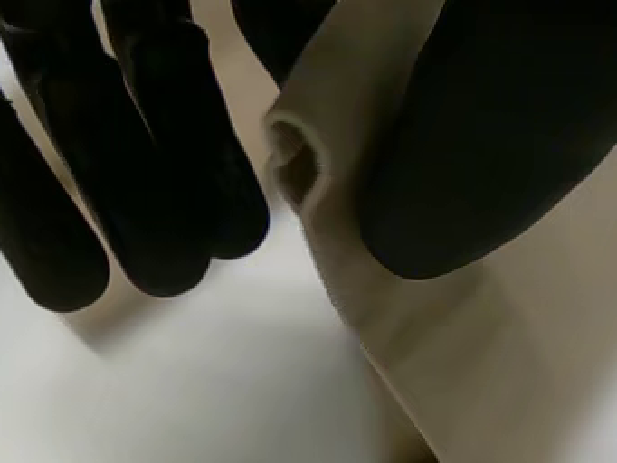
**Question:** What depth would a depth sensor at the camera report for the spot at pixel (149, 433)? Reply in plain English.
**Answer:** The camera is separated from the spot at pixel (149, 433) by 24.8 cm.

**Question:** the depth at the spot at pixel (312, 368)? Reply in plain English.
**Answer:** The distance between the lens and the spot at pixel (312, 368) is 23.7 cm.

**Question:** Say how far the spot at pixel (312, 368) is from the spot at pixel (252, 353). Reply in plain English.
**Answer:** distance from the spot at pixel (312, 368) to the spot at pixel (252, 353) is roughly 2.6 cm

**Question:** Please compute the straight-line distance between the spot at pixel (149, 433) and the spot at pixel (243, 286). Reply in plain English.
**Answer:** Measured in 3D, the distance from the spot at pixel (149, 433) to the spot at pixel (243, 286) is 6.6 cm.

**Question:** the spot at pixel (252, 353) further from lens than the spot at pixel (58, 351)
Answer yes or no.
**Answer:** No

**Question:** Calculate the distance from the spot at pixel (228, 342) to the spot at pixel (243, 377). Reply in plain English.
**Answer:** The distance of the spot at pixel (228, 342) from the spot at pixel (243, 377) is about 1.7 cm.

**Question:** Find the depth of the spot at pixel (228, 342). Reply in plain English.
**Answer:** By my estimate, the spot at pixel (228, 342) is 25.9 cm from the camera.

